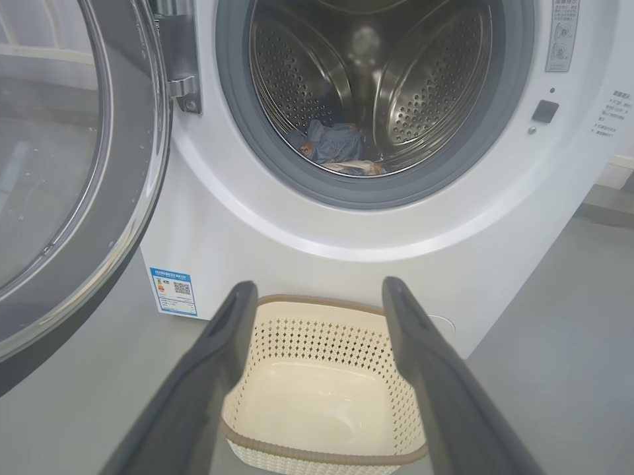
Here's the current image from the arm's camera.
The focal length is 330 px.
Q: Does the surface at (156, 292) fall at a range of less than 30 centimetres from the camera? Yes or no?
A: no
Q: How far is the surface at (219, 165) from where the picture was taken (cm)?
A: around 41.0 centimetres
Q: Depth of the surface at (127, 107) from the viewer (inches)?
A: around 9.9 inches
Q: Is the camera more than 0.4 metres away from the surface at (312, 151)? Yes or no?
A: yes
